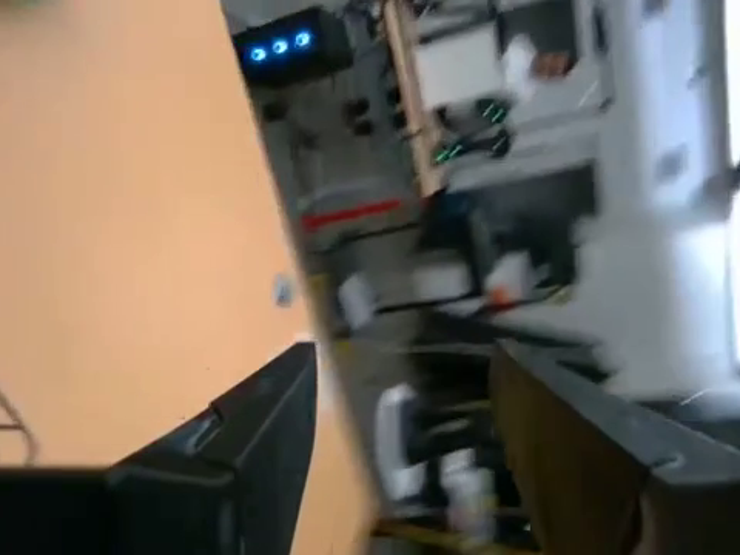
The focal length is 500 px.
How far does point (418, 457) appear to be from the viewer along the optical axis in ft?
6.968

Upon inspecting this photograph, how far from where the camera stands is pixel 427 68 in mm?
2836

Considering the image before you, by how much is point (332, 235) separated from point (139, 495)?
10.763 ft

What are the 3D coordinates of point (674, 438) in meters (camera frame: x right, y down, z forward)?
(0.038, 0.020, 0.063)

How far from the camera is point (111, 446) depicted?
56.0 centimetres

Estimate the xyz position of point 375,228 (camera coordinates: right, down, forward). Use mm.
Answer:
(34, -321, 3302)

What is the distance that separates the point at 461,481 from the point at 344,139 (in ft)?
7.253

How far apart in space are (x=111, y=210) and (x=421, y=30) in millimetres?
2783

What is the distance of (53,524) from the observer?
3.4 cm

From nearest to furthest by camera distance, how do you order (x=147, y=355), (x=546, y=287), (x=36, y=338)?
1. (x=36, y=338)
2. (x=147, y=355)
3. (x=546, y=287)

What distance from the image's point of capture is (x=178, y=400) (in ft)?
2.228

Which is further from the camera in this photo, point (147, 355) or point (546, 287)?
point (546, 287)

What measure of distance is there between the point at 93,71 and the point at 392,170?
8.984ft

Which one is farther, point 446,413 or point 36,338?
point 446,413

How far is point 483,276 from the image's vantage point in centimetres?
299.9

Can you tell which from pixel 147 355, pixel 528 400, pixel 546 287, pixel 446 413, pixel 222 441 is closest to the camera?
pixel 222 441

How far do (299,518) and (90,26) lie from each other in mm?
889

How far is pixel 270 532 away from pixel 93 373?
0.579 m

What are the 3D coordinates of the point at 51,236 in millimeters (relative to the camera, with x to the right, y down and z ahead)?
(-348, -45, 530)

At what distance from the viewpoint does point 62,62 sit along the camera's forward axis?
1.900 feet

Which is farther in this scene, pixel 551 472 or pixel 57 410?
pixel 57 410

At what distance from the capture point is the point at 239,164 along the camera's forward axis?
95.0 centimetres

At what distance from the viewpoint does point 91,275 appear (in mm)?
573
